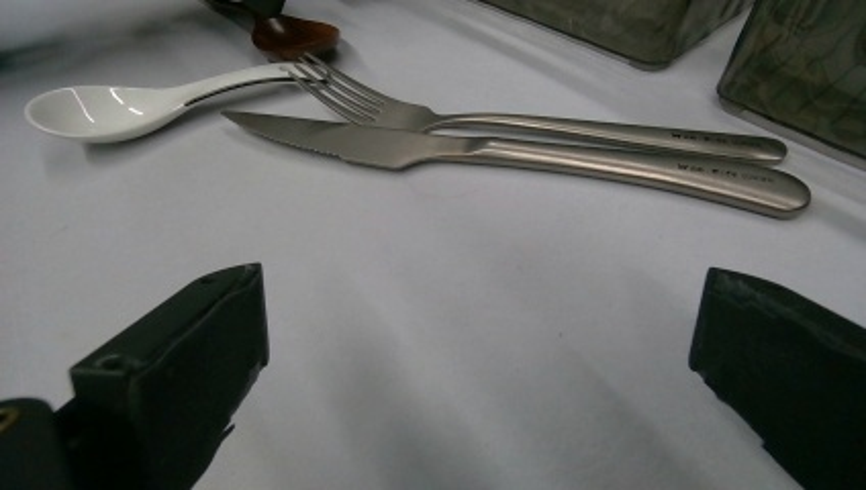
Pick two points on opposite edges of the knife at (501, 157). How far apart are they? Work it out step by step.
Physical size ≈ 21.7 cm
Edge pixels: (240, 125), (810, 196)
Size in the image = sqrt((810 - 240)^2 + (196 - 125)^2) = 574 px
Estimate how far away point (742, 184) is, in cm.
14.4
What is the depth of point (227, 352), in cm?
6.9
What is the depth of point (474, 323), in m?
0.131
